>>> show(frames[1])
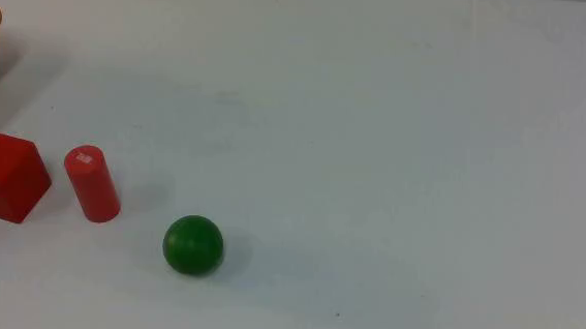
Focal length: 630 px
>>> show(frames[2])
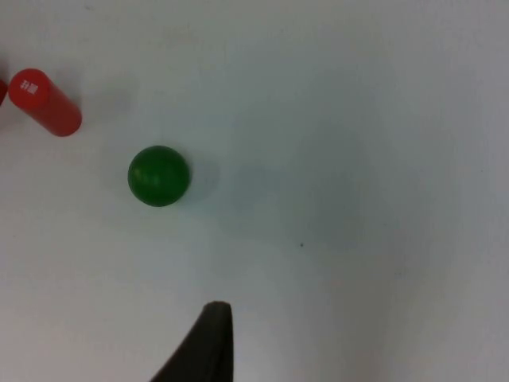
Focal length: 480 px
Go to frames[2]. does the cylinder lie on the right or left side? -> left
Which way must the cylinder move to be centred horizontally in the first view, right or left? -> right
